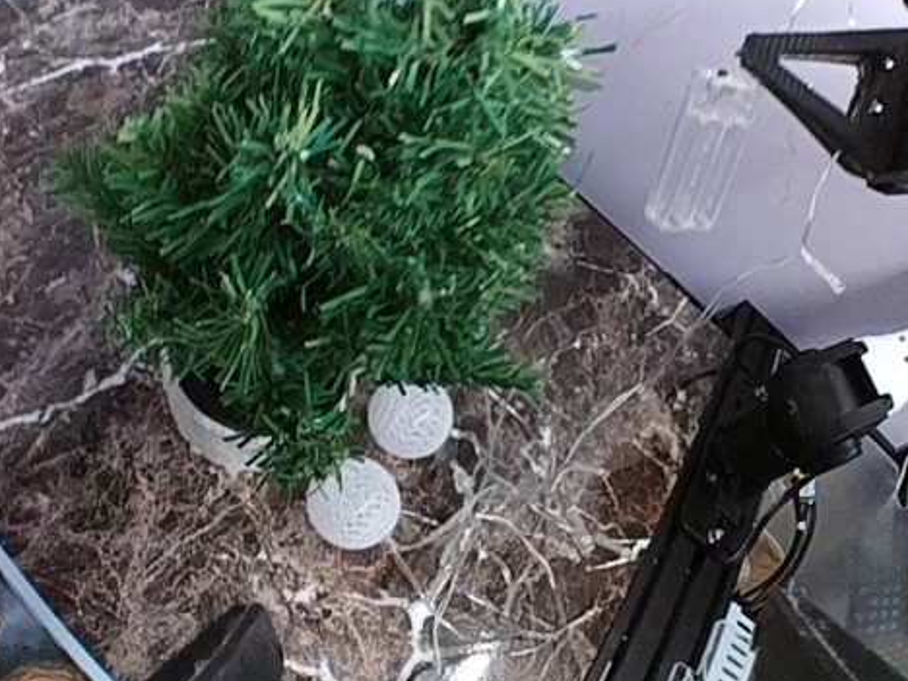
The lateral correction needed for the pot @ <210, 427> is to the left.
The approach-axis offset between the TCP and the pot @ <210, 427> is 6.9 inches.
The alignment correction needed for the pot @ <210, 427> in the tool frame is 5.6 inches to the left and 3.6 inches down.
